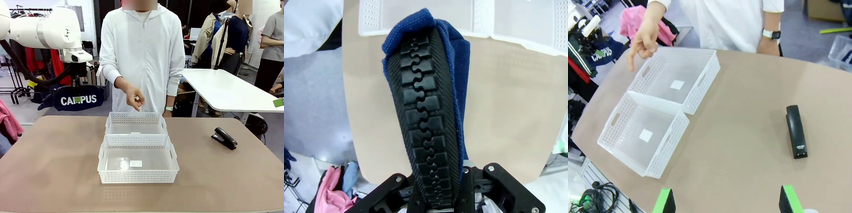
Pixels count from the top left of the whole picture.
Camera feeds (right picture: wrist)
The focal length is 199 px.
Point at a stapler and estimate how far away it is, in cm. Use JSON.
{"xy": [796, 132], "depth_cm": 42.0}
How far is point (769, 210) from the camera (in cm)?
41.2
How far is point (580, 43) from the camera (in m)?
0.510
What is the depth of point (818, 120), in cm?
45.7
